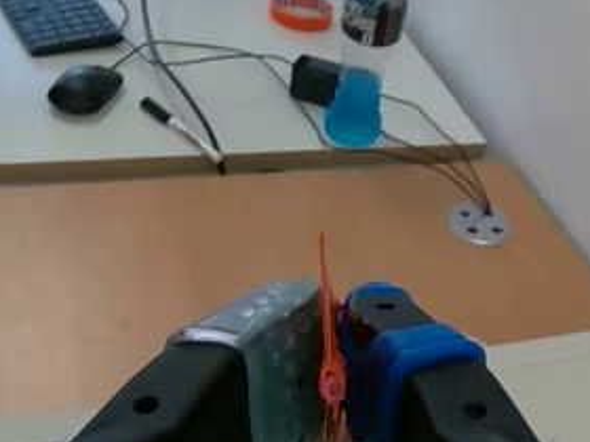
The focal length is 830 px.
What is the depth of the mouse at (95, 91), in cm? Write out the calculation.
Physical size ≈ 7.5 cm
Edge pixels: (49, 91), (121, 91)
Size in pixels = 121 - 49 = 72 px
Depth = focal length · physical size / size in pixels = 830 · 7.5 / 72 = 86.5 cm
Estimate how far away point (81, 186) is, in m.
0.842
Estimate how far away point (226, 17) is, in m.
1.126
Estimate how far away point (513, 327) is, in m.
0.825
